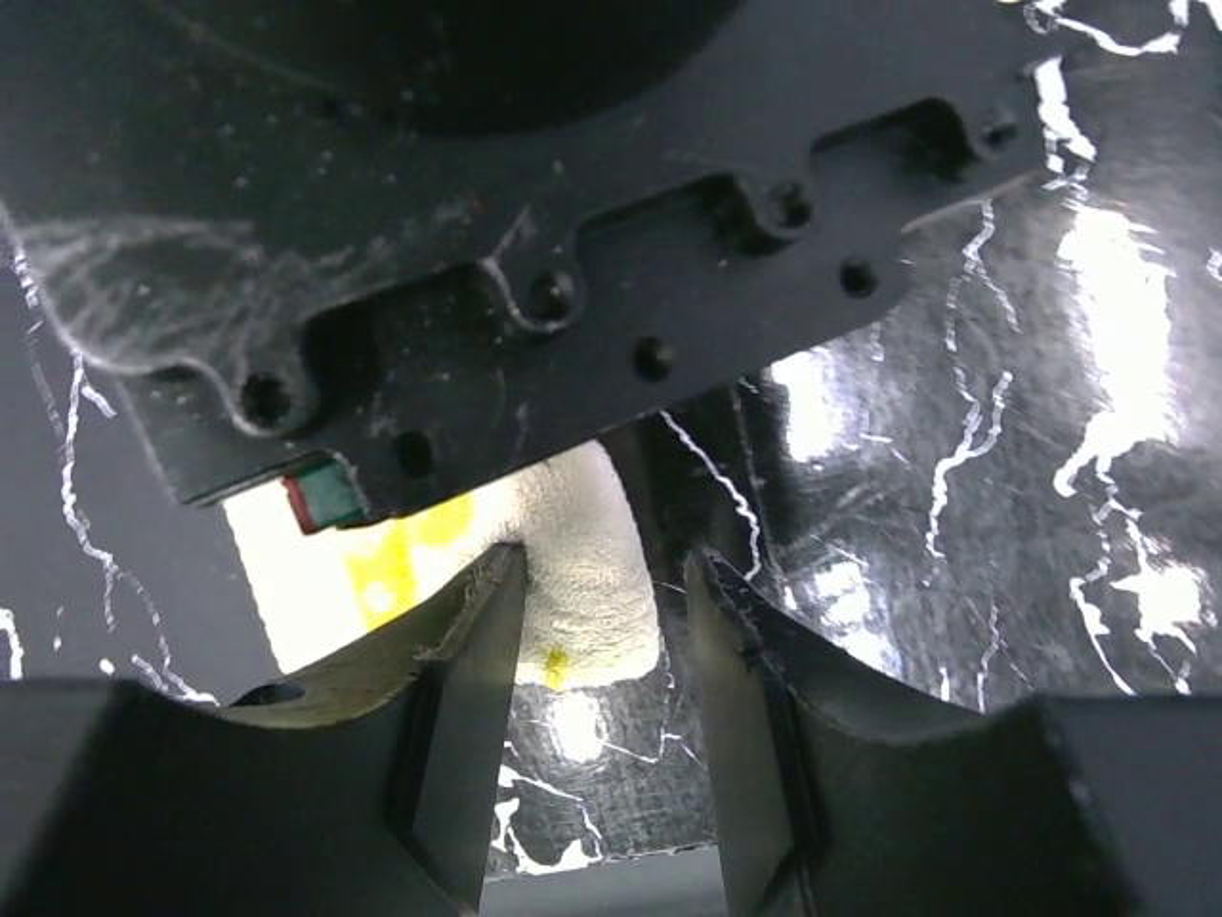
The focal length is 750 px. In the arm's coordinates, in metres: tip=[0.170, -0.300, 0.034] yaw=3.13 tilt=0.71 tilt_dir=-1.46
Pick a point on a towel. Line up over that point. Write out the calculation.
Towel: pixel (325, 587)
Where the gripper would land: (607, 554)
Offset right in the picture ≈ -0.062 m
Offset up in the picture ≈ -0.010 m
Picture right, in the arm's axes = (cos(yaw), sin(yaw)) = (cos(3.13), sin(3.13)) = (-1.000, 0.012)
Picture up, in the arm's axes = (-sin(yaw), cos(yaw)) = (-0.012, -1.000)
Move = offset right × picture right + offset up × picture up = -0.062 × (-1.000, 0.012) + (-0.010) × (-0.012, -1.000) = (0.062, 0.009) m
New position = tip + move = (0.170, -0.300) + (0.062, 0.009) = (0.232, -0.291) m
Distance to move = √(0.062² + 0.009²) = 0.063 m
Lined up before moving (within 0.02 m)? 0.063 ≥ 0.02, so no
